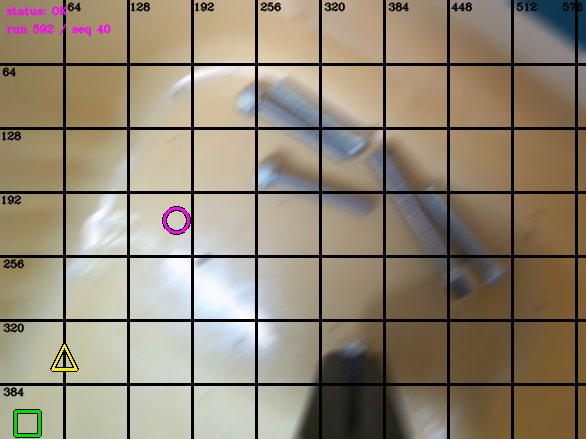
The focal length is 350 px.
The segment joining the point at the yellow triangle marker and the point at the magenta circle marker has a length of 5.6 centimetres.
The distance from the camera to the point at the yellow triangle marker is 12.7 centimetres.
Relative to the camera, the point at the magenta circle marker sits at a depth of 11.6 centimetres.
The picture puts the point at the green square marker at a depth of 13.2 centimetres.
